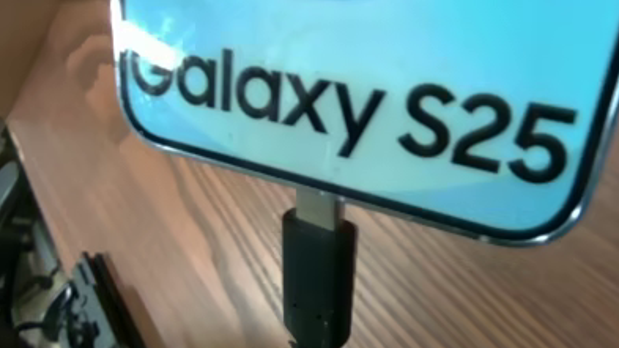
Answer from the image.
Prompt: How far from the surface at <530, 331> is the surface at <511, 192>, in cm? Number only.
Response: 19.9

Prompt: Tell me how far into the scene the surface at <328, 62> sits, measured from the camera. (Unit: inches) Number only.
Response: 2.5

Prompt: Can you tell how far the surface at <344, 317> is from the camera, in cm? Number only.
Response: 8.9

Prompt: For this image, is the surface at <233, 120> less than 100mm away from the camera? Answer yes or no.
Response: yes

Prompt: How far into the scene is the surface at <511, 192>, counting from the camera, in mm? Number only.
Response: 57

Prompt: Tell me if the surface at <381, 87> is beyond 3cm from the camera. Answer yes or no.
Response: yes

